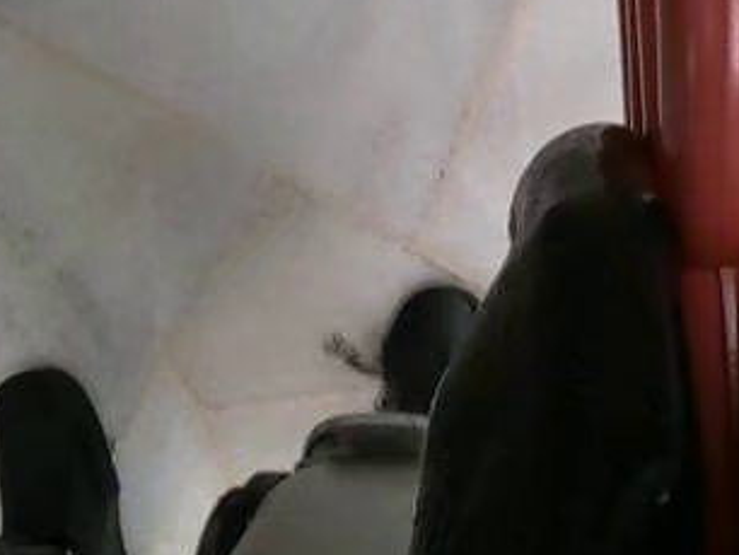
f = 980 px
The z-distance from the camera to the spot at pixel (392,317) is 25.3 inches.
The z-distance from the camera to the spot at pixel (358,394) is 25.5 inches.
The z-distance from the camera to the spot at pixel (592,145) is 3.0 inches.
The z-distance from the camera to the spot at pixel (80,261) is 26.9 inches.
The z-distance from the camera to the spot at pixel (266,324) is 26.0 inches.
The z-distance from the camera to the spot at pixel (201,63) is 26.2 inches.
